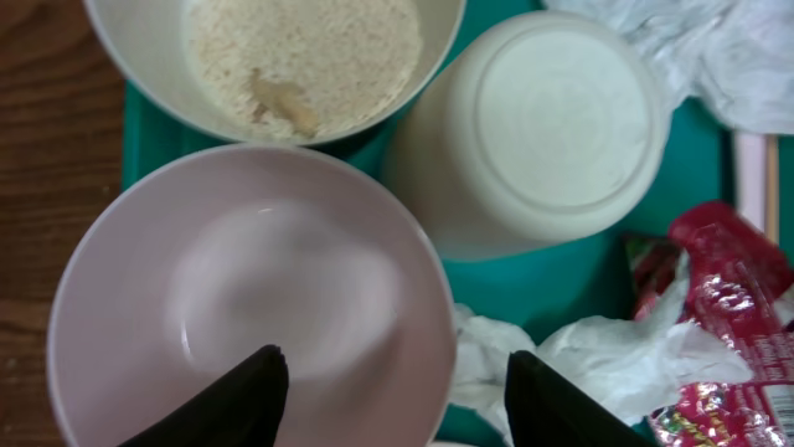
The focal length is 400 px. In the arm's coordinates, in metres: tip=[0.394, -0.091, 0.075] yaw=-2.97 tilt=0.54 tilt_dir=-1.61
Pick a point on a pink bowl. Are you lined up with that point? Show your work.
Pink bowl: at (257, 250)
Going straight down, the gripper lands at: (374, 320)
Gap right in the picture ≈ -0.046 m
Gap up in the picture ≈ 0.027 m
Picture right, in the arm's axes = (cos(yaw), sin(yaw)) = (cos(-2.97), sin(-2.97)) = (-0.985, -0.171)
Picture up, in the arm's axes = (-sin(yaw), cos(yaw)) = (0.171, -0.985)
Move = gap right × picture right + gap up × picture up = -0.046 × (-0.985, -0.171) + 0.027 × (0.171, -0.985) = (0.050, -0.019) m
Target = tip + move = (0.394, -0.091) + (0.050, -0.019) = (0.444, -0.110) m
Length of the move = √(0.050² + (-0.019)²) = 0.053 m
Lined up (within 0.02 m)? 0.053 ≥ 0.02, so no
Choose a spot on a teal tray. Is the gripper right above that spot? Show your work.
Teal tray: at (539, 289)
Going straight down, the gripper lands at: (374, 320)
Gap right in the picture ≈ 0.075 m
Gap up in the picture ≈ 0.011 m
Picture right, in the arm's axes = (cos(yaw), sin(yaw)) = (cos(-2.97), sin(-2.97)) = (-0.985, -0.171)
Picture up, in the arm's axes = (-sin(yaw), cos(yaw)) = (0.171, -0.985)
Move = gap right × picture right + gap up × picture up = 0.075 × (-0.985, -0.171) + 0.011 × (0.171, -0.985) = (-0.072, -0.024) m
Target = tip + move = (0.394, -0.091) + (-0.072, -0.024) = (0.322, -0.115) m
Length of the move = √((-0.072)² + (-0.024)²) = 0.076 m
Lined up (within 0.02 m)? 0.076 ≥ 0.02, so no
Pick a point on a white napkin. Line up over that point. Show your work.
White napkin: at (712, 44)
Going straight down, the gripper lands at: (374, 320)
Gap right in the picture ≈ 0.143 m
Gap up in the picture ≈ 0.119 m
Picture right, in the arm's axes = (cos(yaw), sin(yaw)) = (cos(-2.97), sin(-2.97)) = (-0.985, -0.171)
Picture up, in the arm's axes = (-sin(yaw), cos(yaw)) = (0.171, -0.985)
Move = gap right × picture right + gap up × picture up = 0.143 × (-0.985, -0.171) + 0.119 × (0.171, -0.985) = (-0.121, -0.142) m
Target = tip + move = (0.394, -0.091) + (-0.121, -0.142) = (0.273, -0.233) m
Length of the move = √((-0.121)² + (-0.142)²) = 0.187 m
Already lined up (within 0.02 m)? 0.187 ≥ 0.02, so no
